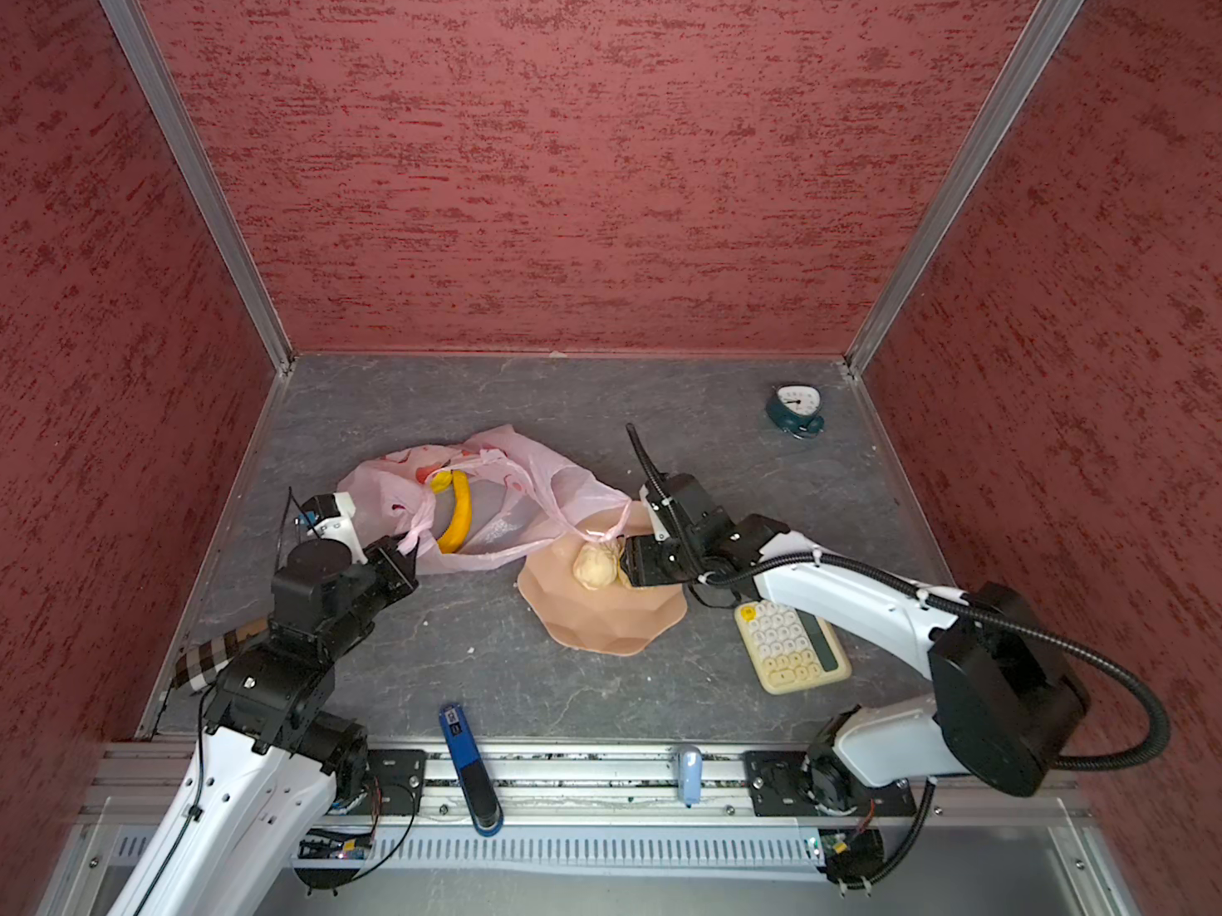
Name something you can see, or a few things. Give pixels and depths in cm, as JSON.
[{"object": "blue black utility knife", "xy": [484, 810], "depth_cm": 69.4}, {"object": "teal twin-bell alarm clock", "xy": [795, 409], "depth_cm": 110.1}]
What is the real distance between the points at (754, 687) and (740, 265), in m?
0.704
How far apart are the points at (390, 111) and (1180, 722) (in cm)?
121.2
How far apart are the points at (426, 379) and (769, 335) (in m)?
0.705
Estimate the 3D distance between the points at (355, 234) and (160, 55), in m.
0.348
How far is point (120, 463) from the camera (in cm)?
80.2
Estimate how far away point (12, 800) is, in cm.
63.8
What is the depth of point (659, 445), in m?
1.108
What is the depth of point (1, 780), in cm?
62.6
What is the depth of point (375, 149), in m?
0.930
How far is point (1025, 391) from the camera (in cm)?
84.6
